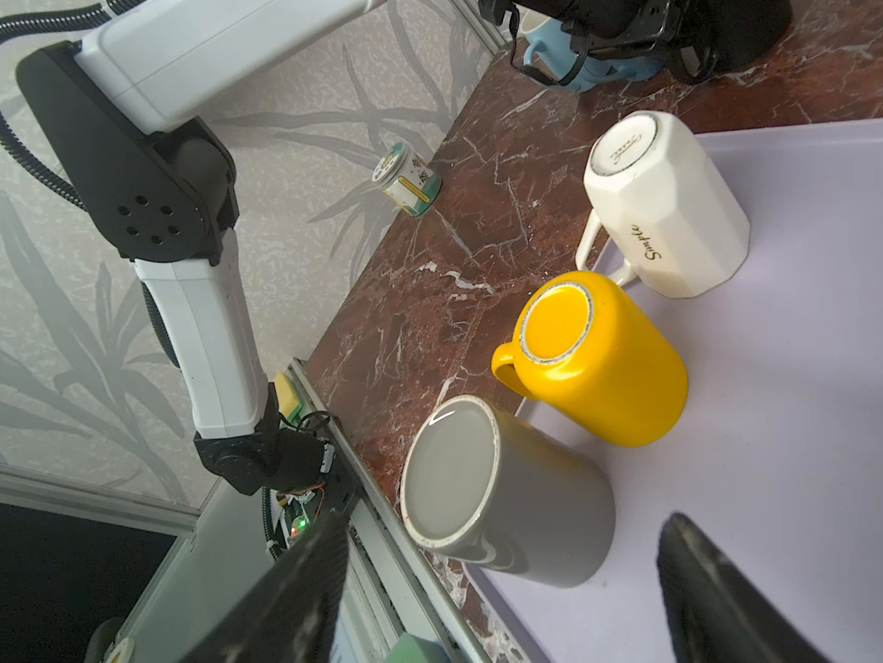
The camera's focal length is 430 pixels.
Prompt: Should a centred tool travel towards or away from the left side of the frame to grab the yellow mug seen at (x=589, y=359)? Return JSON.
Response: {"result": "away from"}

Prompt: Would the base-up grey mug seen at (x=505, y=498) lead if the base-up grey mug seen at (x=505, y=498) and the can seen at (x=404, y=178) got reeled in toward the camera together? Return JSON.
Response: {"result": "yes"}

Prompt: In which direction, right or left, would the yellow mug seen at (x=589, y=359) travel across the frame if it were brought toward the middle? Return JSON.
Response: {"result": "left"}

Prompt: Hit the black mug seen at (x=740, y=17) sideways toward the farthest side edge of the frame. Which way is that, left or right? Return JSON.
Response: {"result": "left"}

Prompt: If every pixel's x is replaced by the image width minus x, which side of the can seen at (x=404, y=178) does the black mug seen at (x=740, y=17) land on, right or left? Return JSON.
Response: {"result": "left"}

